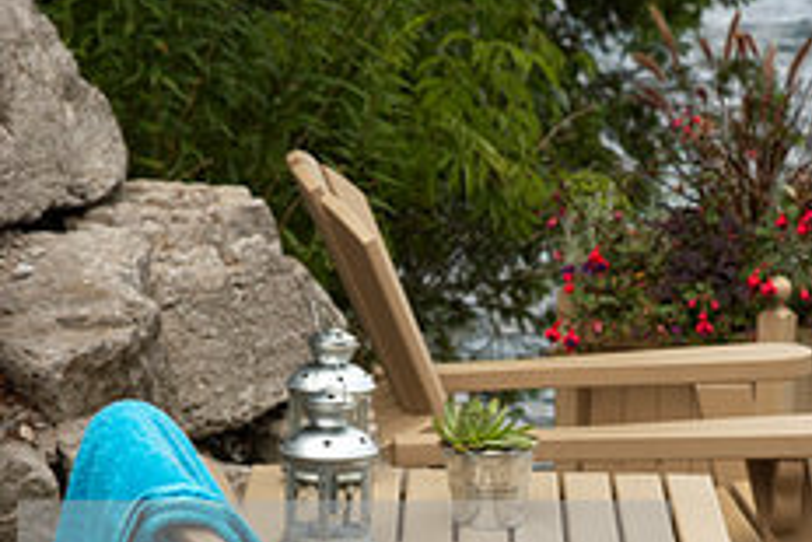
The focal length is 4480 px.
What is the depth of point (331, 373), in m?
5.771
